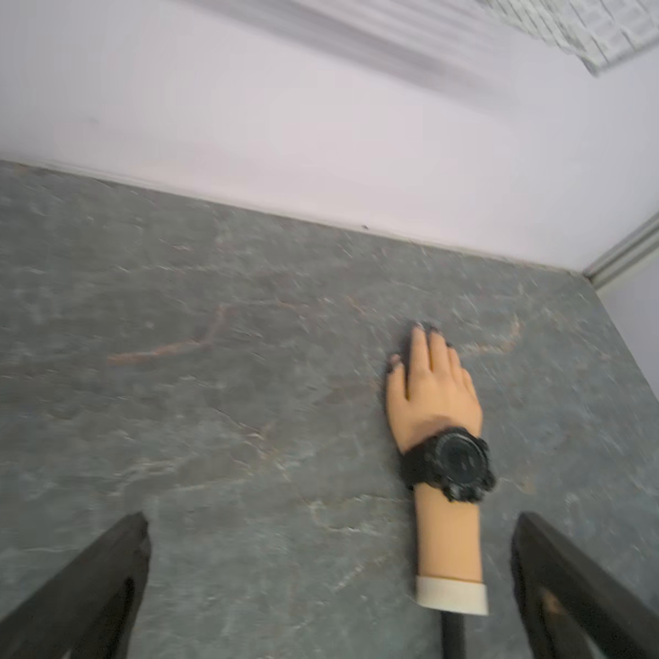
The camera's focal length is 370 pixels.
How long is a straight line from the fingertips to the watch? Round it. Approximately 0.22 metres.
